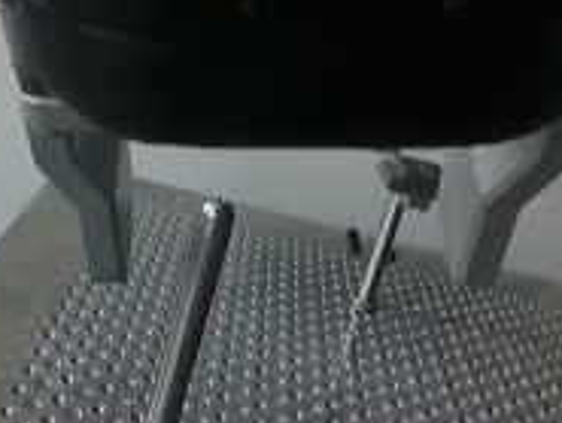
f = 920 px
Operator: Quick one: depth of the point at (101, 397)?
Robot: 45.3 centimeters or so.
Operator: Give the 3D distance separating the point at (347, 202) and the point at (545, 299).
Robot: ~51.8 centimeters
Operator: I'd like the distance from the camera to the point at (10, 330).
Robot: Roughly 49.0 centimeters from the viewpoint.
